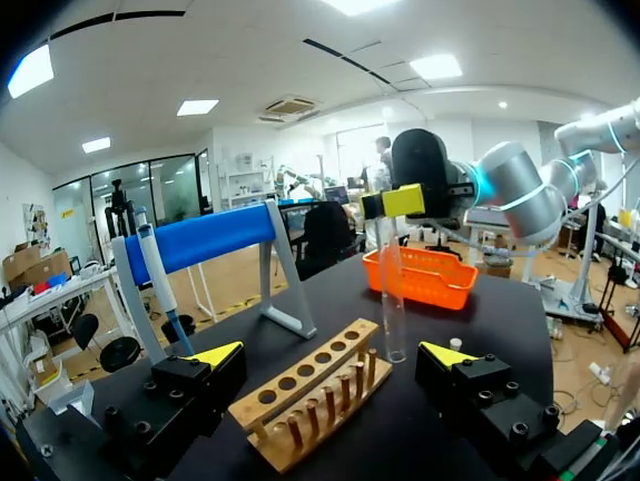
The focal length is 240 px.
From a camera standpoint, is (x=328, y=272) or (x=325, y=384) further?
(x=328, y=272)

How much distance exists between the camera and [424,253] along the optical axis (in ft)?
2.070

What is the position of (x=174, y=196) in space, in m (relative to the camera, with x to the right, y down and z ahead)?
(-3.537, -1.132, 4.901)

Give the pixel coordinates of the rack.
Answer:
[307, 399]

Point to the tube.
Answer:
(393,304)

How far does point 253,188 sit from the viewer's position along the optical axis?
15.863 ft

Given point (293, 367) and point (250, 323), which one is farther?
point (250, 323)

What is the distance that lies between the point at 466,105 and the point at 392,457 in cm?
485.3

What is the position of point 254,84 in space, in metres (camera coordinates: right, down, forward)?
(-0.934, -2.214, 2.704)

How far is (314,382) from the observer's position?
24.0 cm

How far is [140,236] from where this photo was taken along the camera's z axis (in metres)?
0.245

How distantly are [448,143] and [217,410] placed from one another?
5.427 meters

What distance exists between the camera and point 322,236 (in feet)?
4.894

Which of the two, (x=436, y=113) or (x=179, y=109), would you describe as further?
(x=436, y=113)

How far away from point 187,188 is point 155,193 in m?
0.865

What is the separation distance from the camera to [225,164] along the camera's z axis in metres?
4.408

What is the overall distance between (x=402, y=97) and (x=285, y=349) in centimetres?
416.5

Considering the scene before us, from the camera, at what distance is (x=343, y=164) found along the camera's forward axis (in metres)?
6.051

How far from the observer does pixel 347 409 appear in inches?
10.08
